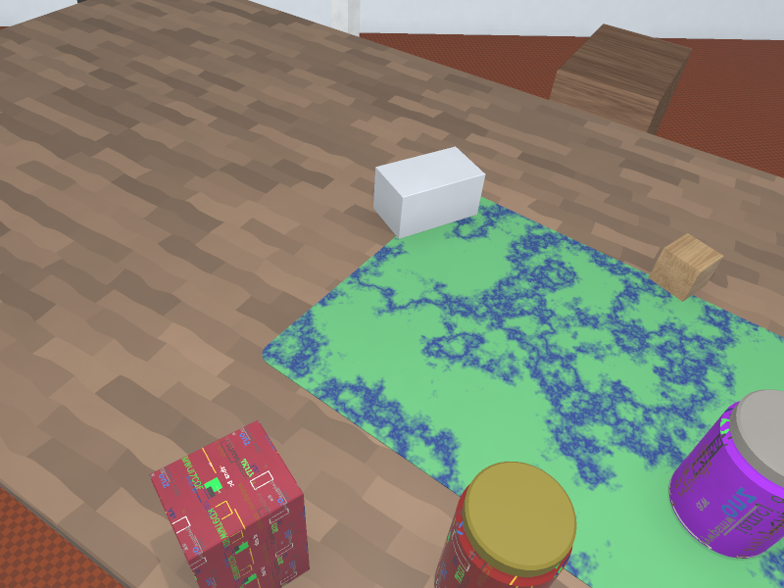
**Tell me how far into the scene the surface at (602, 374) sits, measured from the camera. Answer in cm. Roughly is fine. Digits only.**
63

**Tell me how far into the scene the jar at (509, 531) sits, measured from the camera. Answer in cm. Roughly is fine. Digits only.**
36

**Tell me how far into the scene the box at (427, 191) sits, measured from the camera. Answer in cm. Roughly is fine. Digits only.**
72

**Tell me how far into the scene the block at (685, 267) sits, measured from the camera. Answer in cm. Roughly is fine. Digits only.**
69

